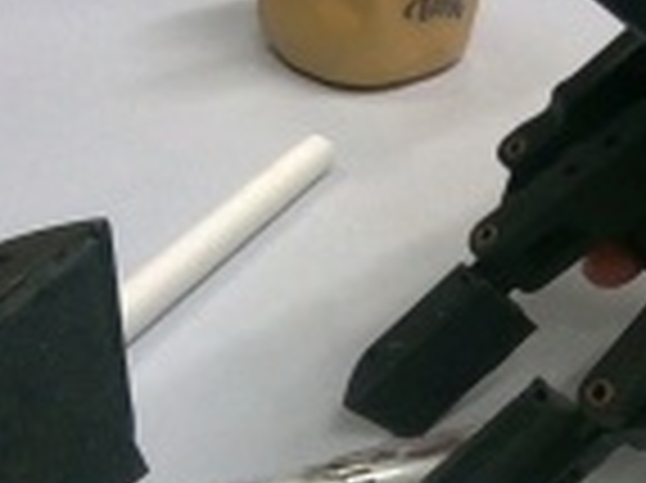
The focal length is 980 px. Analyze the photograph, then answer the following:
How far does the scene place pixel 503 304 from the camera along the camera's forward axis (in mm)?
211

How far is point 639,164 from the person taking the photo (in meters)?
0.20

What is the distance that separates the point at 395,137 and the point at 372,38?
39 mm

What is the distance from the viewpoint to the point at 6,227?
284mm

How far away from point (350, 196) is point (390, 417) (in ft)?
0.34

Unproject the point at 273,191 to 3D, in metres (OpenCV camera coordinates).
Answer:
(-0.013, -0.014, 0.289)

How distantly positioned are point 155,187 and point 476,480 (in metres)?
0.16

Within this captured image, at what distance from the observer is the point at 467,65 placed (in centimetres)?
39.6

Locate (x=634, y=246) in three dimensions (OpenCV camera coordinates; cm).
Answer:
(6.9, 0.1, 21.1)

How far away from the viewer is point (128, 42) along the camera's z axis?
385 millimetres

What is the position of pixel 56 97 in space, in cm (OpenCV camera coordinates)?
(-8.5, -4.8, 34.5)

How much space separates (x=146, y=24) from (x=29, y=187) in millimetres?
120

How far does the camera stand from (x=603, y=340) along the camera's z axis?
257 millimetres

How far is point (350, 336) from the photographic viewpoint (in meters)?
0.25

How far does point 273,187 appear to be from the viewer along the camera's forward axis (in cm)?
29.0

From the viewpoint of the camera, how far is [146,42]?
386mm

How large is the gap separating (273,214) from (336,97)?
0.290 feet
